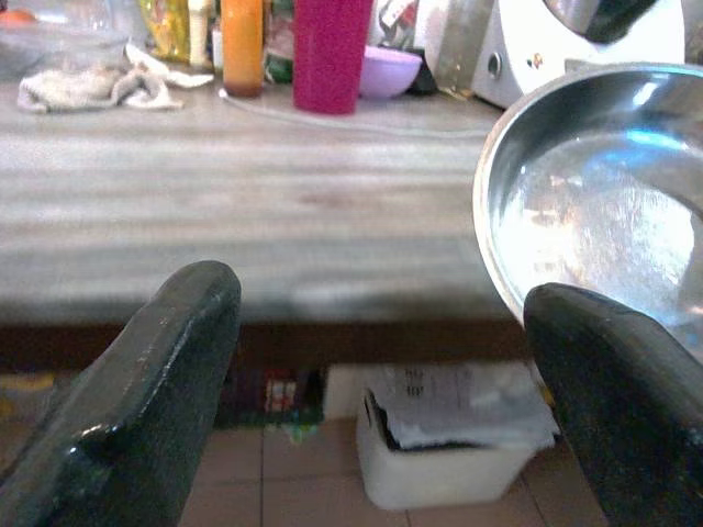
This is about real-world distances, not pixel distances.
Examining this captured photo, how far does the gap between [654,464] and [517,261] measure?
0.406 feet

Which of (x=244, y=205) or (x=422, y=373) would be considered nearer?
(x=244, y=205)

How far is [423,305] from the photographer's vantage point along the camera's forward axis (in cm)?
23.6

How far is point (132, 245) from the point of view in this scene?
238mm

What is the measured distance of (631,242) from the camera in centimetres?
18.4

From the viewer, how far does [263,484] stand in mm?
871

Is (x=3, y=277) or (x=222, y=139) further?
(x=222, y=139)

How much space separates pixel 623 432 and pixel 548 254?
123mm

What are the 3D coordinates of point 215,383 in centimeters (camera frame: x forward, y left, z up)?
(8.6, 2.7, -2.3)

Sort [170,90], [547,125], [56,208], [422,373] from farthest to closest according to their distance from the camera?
1. [422,373]
2. [170,90]
3. [56,208]
4. [547,125]

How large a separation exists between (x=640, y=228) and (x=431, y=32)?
27.32 inches

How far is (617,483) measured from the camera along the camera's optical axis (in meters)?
0.071

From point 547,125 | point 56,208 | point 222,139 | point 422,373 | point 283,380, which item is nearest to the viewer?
point 547,125

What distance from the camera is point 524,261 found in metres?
0.181

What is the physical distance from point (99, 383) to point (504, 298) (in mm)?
120

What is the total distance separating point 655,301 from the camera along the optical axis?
17.3 centimetres

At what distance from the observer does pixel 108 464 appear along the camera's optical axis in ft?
0.178

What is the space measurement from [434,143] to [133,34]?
0.525 metres

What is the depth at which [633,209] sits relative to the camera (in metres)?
0.190

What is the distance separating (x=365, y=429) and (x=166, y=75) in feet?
2.261

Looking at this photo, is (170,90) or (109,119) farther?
(170,90)

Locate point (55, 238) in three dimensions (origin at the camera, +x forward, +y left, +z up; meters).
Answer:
(0.235, 0.159, 0.013)

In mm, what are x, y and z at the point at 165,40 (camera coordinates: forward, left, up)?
(673, 290, 340)
